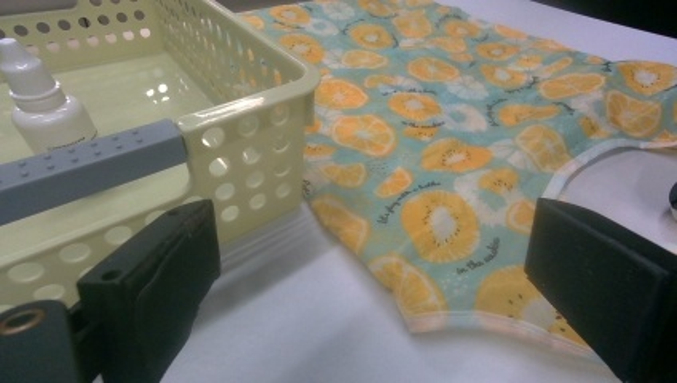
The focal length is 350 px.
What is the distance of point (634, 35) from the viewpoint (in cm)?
45.3

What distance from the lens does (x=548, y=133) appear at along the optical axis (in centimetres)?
24.8

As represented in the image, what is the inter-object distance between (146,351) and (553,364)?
0.16 metres

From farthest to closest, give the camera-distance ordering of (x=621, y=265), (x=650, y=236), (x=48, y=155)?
1. (x=650, y=236)
2. (x=48, y=155)
3. (x=621, y=265)

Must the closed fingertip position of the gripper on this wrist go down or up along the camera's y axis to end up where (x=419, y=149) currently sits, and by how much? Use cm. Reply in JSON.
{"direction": "up", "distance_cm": 3.8}

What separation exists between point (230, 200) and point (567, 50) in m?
0.39

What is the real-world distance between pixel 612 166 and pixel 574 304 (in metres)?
0.23

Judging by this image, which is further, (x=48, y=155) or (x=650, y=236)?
(x=650, y=236)

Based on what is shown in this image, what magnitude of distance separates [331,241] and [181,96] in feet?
0.63

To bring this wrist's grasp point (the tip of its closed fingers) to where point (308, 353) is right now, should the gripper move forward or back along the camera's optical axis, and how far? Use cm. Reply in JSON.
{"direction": "forward", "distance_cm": 3.2}

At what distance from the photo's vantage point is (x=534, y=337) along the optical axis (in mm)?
151

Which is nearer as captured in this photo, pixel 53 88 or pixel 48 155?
pixel 48 155

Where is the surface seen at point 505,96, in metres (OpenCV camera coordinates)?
(0.150, -0.086, 0.311)

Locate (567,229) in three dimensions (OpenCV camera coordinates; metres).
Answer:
(0.050, 0.008, 0.075)

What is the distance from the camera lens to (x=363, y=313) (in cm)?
16.0

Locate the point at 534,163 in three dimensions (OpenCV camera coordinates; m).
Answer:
(0.128, -0.019, 0.225)

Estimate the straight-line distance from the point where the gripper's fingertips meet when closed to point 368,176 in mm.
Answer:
109

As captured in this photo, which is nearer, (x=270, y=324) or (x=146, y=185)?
(x=270, y=324)

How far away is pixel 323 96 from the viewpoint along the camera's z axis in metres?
0.29

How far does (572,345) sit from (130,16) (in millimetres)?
405

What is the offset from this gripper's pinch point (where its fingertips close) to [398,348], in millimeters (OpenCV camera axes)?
(16, 60, 36)

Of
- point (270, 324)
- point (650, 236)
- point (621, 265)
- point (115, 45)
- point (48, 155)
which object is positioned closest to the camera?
point (621, 265)

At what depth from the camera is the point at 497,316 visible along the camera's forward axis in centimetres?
15.5

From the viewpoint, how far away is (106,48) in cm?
31.5

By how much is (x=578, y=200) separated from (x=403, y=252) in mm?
138

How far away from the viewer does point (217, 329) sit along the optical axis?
0.497 ft

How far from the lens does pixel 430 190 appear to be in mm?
201
